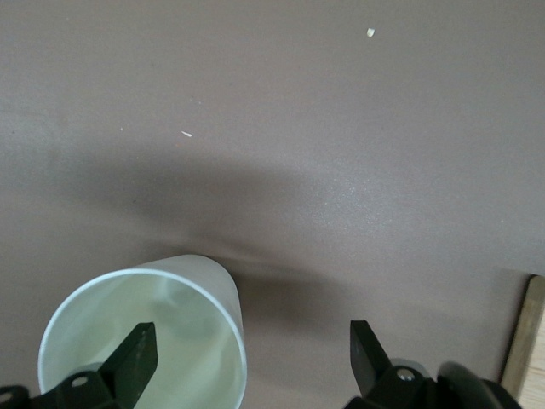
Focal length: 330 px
Does the white cup fall inside the left half of the frame?
=> yes
After giving the photo a quarter turn to the right, is the gripper above or below the white cup?
=> below
